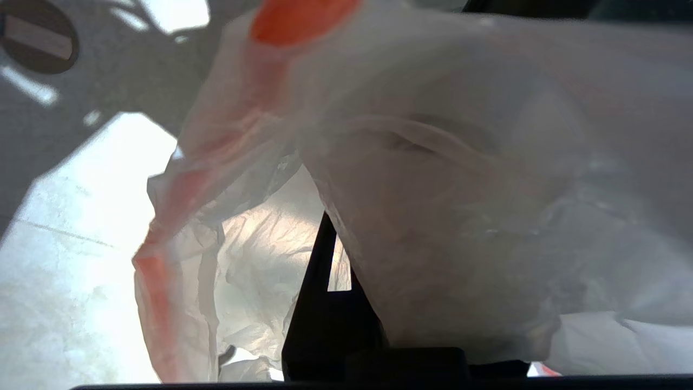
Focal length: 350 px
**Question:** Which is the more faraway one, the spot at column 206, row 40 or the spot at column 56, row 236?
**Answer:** The spot at column 56, row 236

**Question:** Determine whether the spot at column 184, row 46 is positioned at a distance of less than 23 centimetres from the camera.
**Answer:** No

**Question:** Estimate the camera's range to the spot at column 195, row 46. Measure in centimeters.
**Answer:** ~31.4 centimetres

